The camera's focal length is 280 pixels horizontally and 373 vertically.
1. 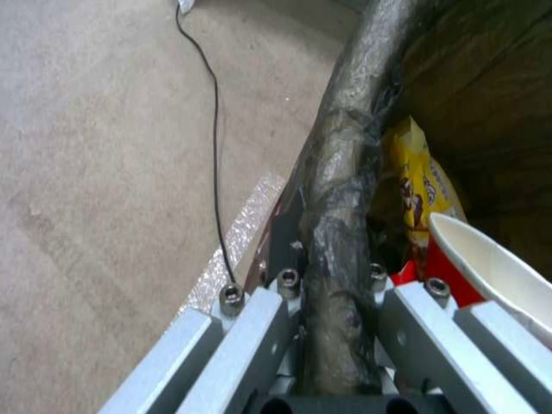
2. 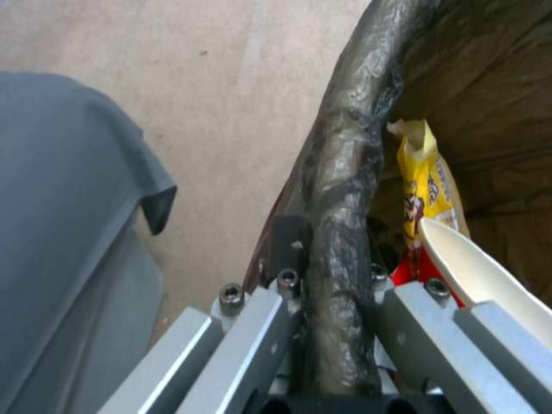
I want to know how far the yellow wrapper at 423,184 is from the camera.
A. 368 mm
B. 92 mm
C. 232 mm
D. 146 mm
C
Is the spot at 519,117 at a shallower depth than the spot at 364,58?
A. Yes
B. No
B
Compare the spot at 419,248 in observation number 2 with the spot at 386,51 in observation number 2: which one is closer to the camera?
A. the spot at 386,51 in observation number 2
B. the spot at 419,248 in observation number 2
A
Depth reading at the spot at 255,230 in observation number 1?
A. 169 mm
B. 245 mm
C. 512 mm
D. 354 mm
C
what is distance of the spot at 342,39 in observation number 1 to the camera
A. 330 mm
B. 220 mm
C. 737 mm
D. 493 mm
C
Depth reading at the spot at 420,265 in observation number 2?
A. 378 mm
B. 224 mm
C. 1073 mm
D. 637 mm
B
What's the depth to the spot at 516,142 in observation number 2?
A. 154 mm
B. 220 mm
B
